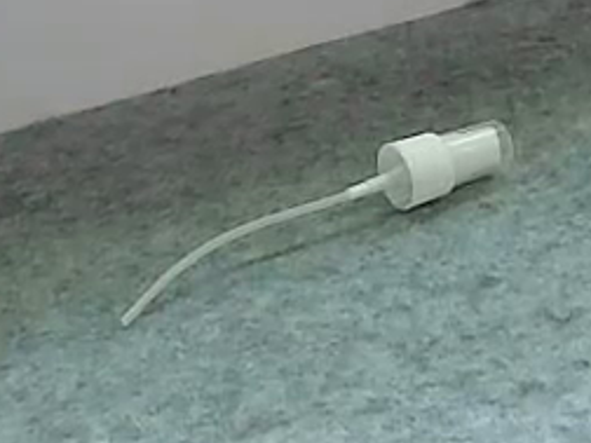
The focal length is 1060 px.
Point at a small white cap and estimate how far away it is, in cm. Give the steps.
Location: (425, 165)
Endpoints: (385, 180), (510, 138)
Size in the image = sqrt((510 - 385)^2 + (180 - 138)^2) = 132 px
Actual size ≈ 4.6 cm
Depth = focal length * actual size / size in the image = 1060 * 4.6 / 132 = 36.9 cm
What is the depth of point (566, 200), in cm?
34.7
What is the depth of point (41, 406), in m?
0.318
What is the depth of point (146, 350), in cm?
32.9
